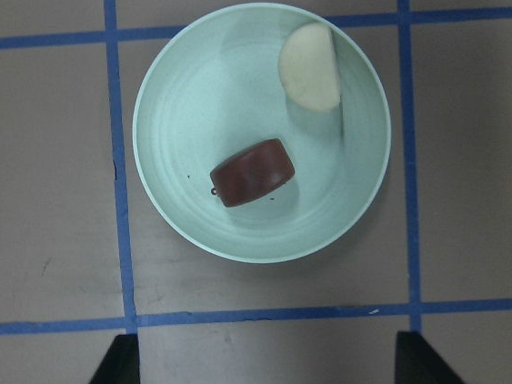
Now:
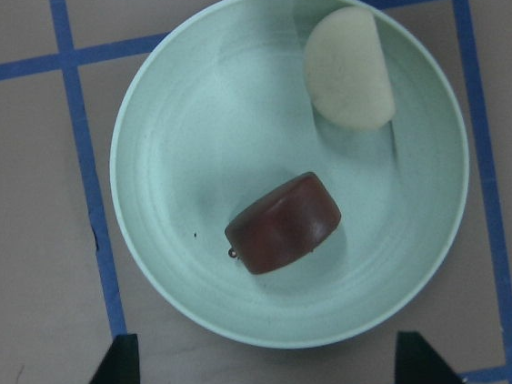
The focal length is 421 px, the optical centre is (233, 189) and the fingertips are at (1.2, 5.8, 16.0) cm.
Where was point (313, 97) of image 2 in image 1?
[283, 83]
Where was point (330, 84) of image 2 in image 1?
[295, 75]
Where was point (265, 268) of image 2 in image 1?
[235, 202]
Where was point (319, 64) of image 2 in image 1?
[289, 60]
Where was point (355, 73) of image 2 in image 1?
[312, 69]
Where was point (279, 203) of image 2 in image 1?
[249, 155]
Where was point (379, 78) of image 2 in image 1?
[329, 75]
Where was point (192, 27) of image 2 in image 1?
[203, 24]
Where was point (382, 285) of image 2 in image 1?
[320, 228]
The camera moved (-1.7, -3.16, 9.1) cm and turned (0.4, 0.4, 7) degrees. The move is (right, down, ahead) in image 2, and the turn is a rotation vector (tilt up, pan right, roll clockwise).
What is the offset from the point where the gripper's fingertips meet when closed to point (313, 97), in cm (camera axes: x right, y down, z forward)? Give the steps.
In image 1: (283, 83)
Lens distortion: small
Without the rotation = (283, 83) rotated by (-0.4, -0.4, -7) degrees = (267, 81)
Disparity in x = 267 - 313 = -46 px
Pixels from centre = 267 - 233 = 34 px
Depth = (focal length × move right - pixels from centre × move ahead) / disparity = (421 × (-1.7) - 34 × 9.1) / (-46) = (-715.7 - 309.4) / (-46) = -1025.1 / (-46) = 22.3 cm
Right of the camera = (x - centre x) × depth / focal length = (313 - 233) × 22.3 / 421 = 4.2 cm
Down from the camera = (y - centre y) × depth / focal length = (97 - 189) × 22.3 / 421 = -4.9 cm
From the fingertips = (right, down, depth) - fingertips = (4.2, -4.9, 22.3) - (1.2, 5.8, 16.0) = (3.0, -10.7, 6.3) cm
If I closed now, would that point be between the fingertips? no
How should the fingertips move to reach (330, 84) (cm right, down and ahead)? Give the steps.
In image 1: (295, 75)
Lens distortion: small
Without the rotation = (295, 75) rotated by (-0.4, -0.4, -7) degrees = (278, 72)
Disparity in x = 278 - 330 = -52 px
Pixels from centre = 278 - 233 = 45 px
Depth = (focal length × move right - pixels from centre × move ahead) / disparity = (421 × (-1.7) - 45 × 9.1) / (-52) = (-715.7 - 409.5) / (-52) = -1125.2 / (-52) = 21.6 cm
Right of the camera = (x - centre x) × depth / focal length = (330 - 233) × 21.6 / 421 = 5.0 cm
Down from the camera = (y - centre y) × depth / focal length = (84 - 189) × 21.6 / 421 = -5.4 cm
From the fingertips = (right, down, depth) - fingertips = (5.0, -5.4, 21.6) - (1.2, 5.8, 16.0) = (3.8, -11.2, 5.6) cm
If I closed now, would that point be between the fingertips? no
